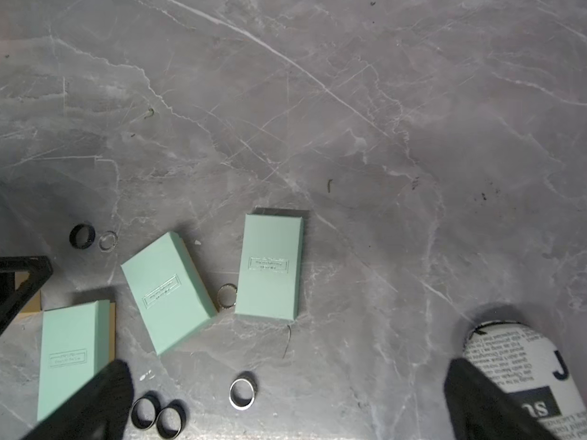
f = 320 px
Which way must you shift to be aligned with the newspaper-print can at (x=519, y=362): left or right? Easy: right.
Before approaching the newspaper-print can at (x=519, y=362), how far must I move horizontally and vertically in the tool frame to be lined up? The gripper should go 15.5 cm right and 9.5 cm down.
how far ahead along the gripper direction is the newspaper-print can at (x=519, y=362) It's 8.0 cm.
